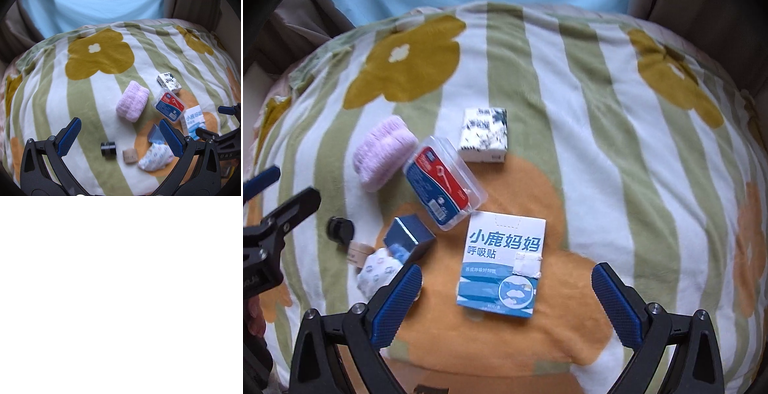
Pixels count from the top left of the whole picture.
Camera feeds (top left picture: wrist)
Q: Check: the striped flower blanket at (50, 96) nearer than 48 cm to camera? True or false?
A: True
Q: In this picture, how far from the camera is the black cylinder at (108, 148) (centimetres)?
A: 17.8 cm
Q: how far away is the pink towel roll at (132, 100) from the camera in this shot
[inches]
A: 8.2 in
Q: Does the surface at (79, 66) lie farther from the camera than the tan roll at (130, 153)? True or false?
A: True
